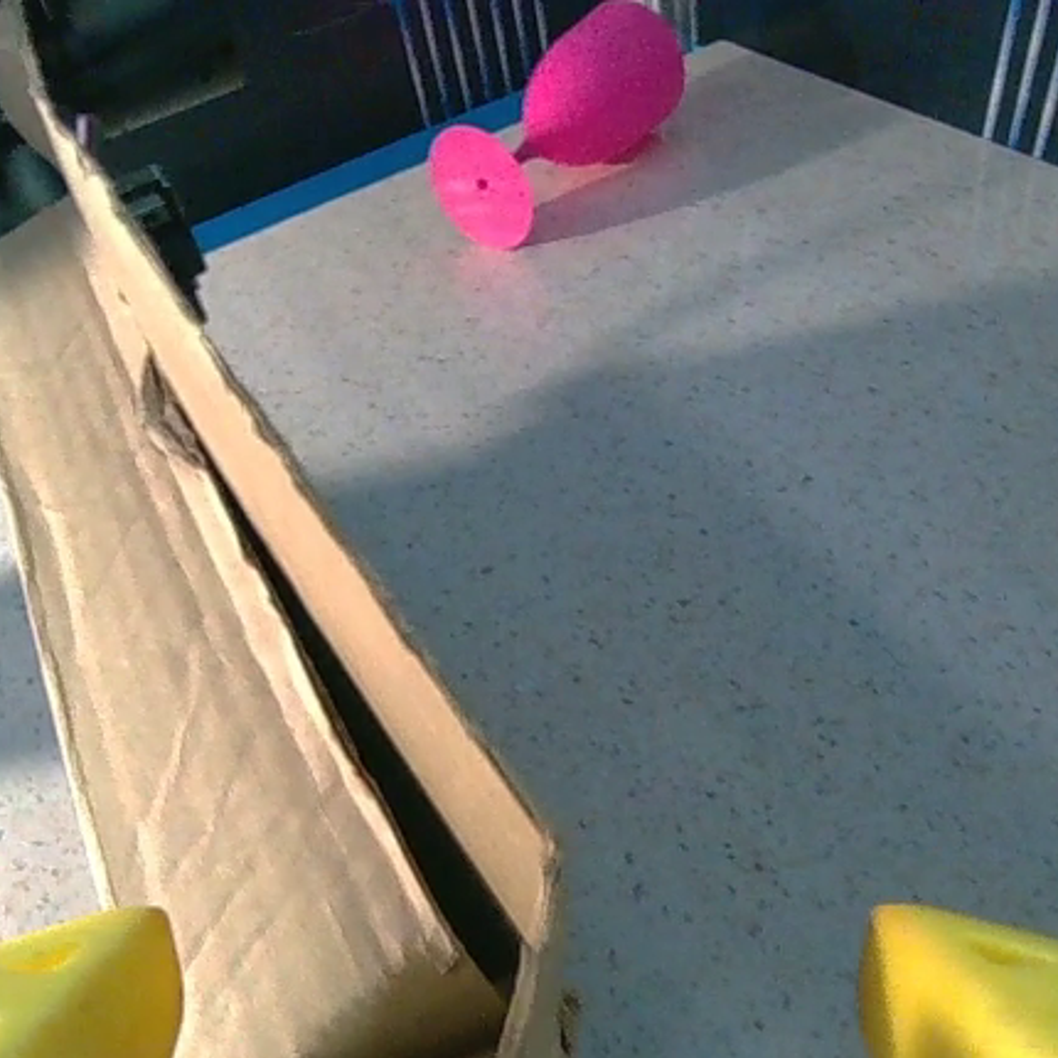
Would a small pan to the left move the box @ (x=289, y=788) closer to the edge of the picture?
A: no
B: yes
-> A
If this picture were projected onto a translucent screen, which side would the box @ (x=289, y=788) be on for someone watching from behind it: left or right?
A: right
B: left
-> A
